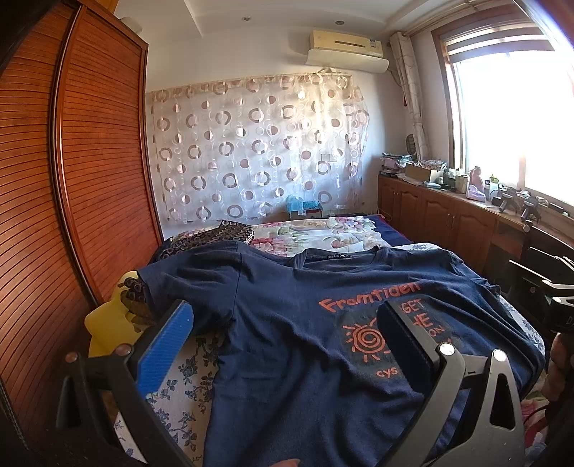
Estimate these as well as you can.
The distance between the camera and the point at (249, 183) comes out to two hundred four centimetres.
Of the point at (455, 352) and the point at (209, 194), the more remote from the camera is the point at (209, 194).
The distance between the camera and the point at (226, 138) comes out to one hundred eighty-six centimetres.
The point at (249, 183) lies at a distance from the point at (226, 138) of about forty-nine centimetres.
Comparing how far the point at (316, 316) and the point at (136, 135) are from the camera, the nearer is the point at (316, 316).
